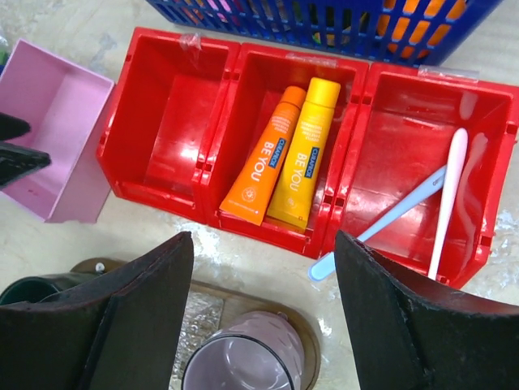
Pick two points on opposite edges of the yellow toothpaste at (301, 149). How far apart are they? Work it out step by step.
Real size ≈ 3.2 cm
Edges: (290, 146), (322, 156)
Size in pixels = √((322 - 290)² + (156 - 146)²) = 34 px
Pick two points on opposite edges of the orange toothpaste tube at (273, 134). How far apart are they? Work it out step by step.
Real size ≈ 14.6 cm
Edges: (240, 217), (293, 86)
Size in pixels = √((293 - 240)² + (217 - 86)²) = 141 px
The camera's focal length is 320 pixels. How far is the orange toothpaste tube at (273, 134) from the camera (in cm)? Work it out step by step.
Distance from the camera = focal length × real size / size in pixels = 320 × 14.6 / 141 = 33.1 cm
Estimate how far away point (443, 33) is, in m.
0.269
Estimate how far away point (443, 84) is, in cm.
25.7
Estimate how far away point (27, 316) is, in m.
0.046
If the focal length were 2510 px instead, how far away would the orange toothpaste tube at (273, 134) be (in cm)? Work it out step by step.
Distance from the camera = focal length × real size / size in pixels = 2510 × 14.6 / 141 = 259.9 cm
